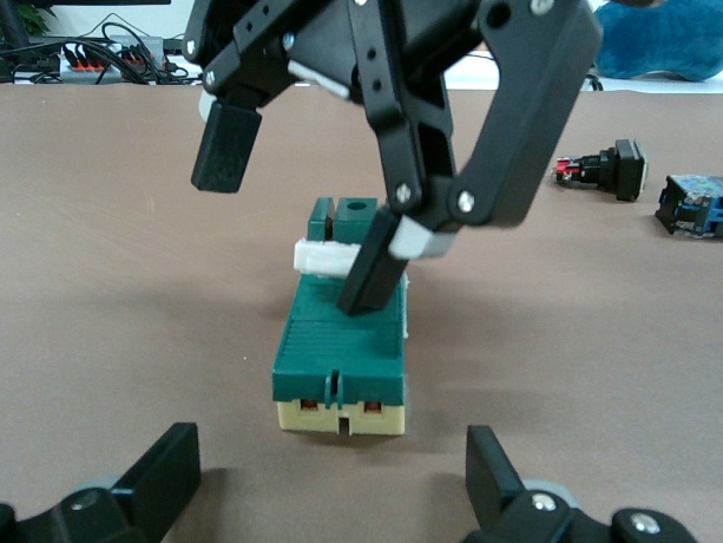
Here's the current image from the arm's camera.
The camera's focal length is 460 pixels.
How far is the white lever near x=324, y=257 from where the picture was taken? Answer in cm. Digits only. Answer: 17.0
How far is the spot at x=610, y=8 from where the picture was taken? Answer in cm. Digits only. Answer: 76.0
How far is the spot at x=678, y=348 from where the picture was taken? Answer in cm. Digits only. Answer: 20.0
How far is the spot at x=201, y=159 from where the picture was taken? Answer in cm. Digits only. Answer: 18.9
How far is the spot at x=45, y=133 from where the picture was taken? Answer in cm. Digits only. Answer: 47.4
